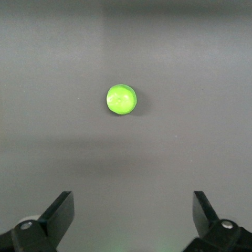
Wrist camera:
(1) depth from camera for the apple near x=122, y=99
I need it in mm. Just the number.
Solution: 499
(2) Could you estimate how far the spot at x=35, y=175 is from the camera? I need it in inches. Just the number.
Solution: 25.2
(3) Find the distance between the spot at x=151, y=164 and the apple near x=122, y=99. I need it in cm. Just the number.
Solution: 21.6
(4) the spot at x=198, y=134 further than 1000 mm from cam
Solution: no
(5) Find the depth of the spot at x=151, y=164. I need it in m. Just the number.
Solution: 0.591
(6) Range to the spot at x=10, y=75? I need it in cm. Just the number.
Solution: 58.2
